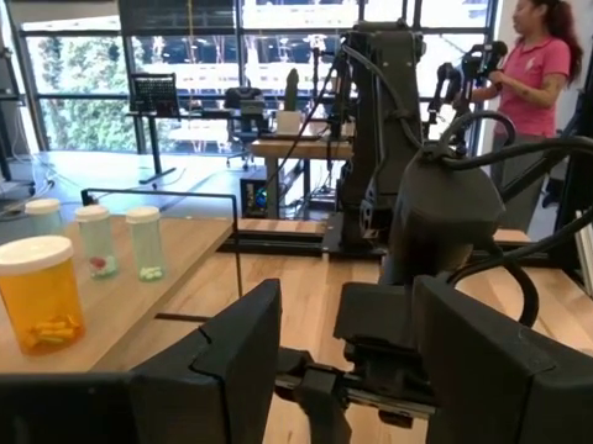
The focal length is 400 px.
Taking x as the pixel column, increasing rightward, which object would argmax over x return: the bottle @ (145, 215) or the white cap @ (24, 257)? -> The bottle.
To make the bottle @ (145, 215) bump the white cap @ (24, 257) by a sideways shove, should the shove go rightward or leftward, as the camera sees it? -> Leftward.
